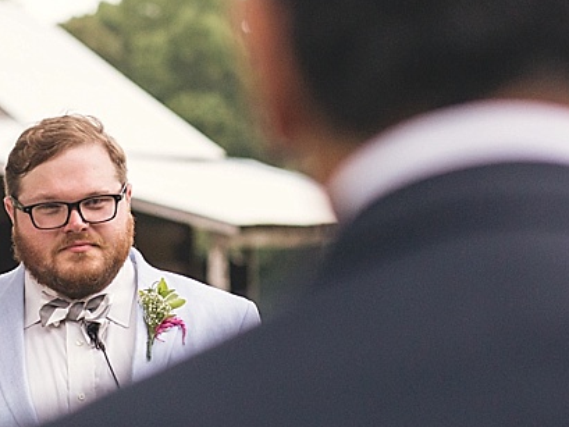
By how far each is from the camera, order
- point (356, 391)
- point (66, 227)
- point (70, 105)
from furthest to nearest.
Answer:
point (70, 105), point (66, 227), point (356, 391)

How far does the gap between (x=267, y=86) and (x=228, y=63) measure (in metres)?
45.1

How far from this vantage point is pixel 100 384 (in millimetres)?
3673

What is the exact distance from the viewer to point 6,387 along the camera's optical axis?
11.8 ft

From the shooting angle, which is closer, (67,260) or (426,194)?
(426,194)

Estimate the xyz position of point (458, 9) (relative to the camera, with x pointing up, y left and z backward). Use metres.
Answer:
(0.12, -0.10, -0.91)

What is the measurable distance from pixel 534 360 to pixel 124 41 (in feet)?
152

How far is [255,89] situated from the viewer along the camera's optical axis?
103cm

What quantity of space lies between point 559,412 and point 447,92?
0.20 m

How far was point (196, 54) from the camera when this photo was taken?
45.9 m

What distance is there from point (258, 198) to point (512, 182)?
44.6 feet

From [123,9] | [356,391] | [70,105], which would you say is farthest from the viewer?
[123,9]

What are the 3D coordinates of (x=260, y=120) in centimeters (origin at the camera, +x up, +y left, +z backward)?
(6, 2, -103)

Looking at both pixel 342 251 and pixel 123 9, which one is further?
pixel 123 9

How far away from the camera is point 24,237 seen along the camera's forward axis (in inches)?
144

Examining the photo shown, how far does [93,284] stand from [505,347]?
290cm

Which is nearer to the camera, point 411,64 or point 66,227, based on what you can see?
point 411,64

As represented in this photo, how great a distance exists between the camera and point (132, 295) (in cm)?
378

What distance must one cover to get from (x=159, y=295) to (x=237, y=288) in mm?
11598

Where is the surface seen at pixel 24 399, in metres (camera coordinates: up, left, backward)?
(-0.44, 0.61, -3.59)

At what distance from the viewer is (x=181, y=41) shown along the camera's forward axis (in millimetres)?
46043

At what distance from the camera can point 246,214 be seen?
42.0ft

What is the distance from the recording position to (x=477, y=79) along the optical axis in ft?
2.98
